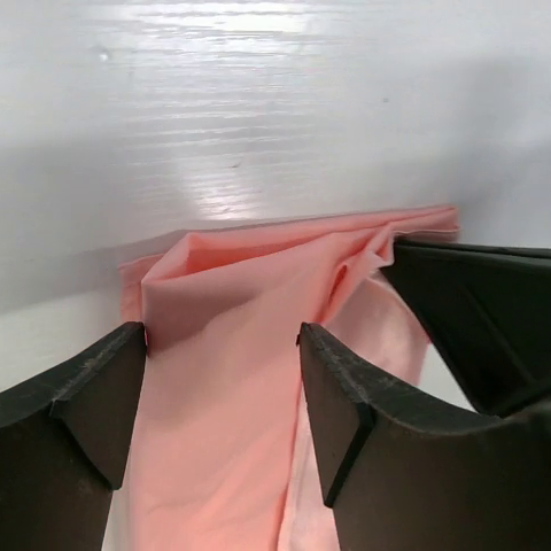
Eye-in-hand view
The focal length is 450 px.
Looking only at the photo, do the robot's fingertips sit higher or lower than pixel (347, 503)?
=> Higher
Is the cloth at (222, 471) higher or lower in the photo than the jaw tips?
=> Lower
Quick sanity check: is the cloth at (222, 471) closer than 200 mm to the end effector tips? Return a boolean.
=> True
